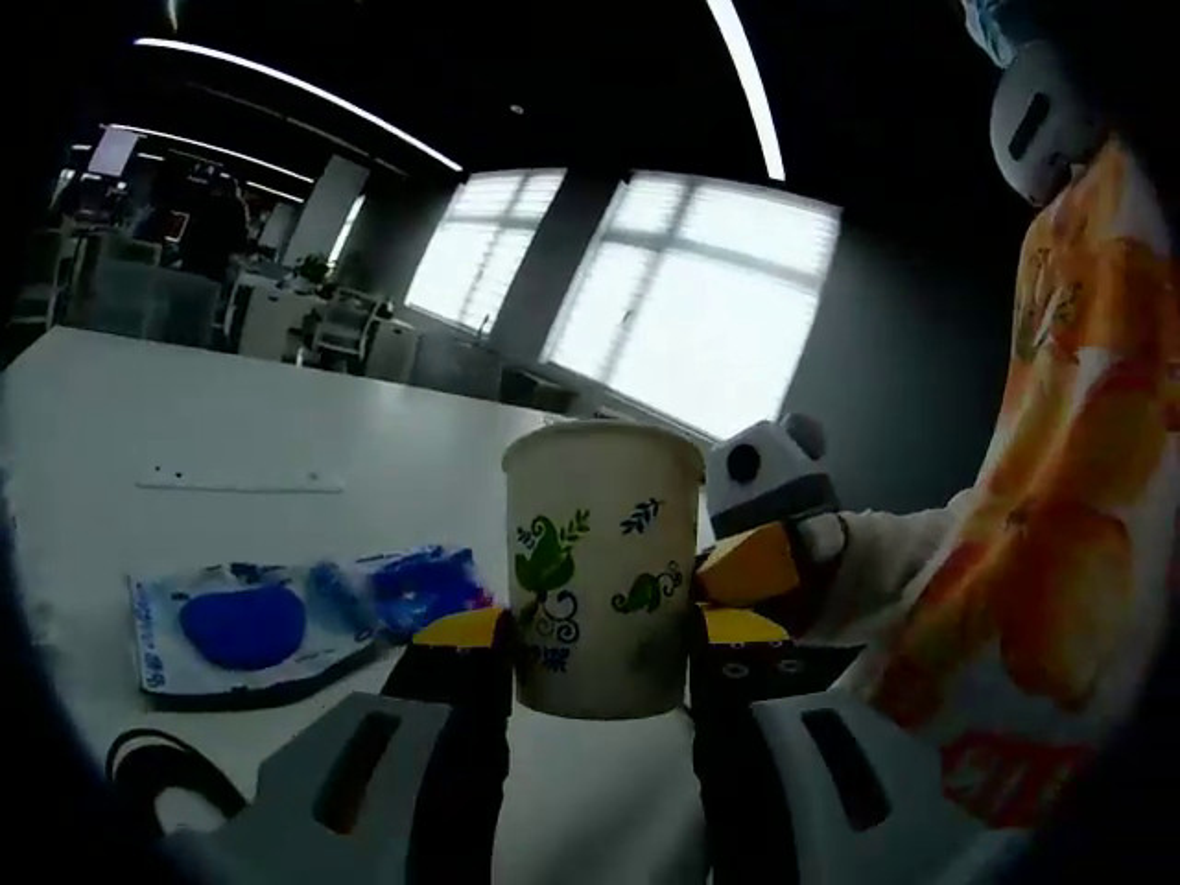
Looking at the picture, what's the actual width of the paper cup?
[A] 5.2 centimeters
[B] 3.2 centimeters
[C] 8.6 centimeters

[A]

Can you tell how far the paper cup is from the camera?
[A] 17.0 centimeters
[B] 9.2 centimeters
[C] 31.5 centimeters
[D] 58.1 centimeters

[B]

From the camera, how far is the blue packets?
[A] 20.5 centimeters
[B] 42.7 centimeters

[A]

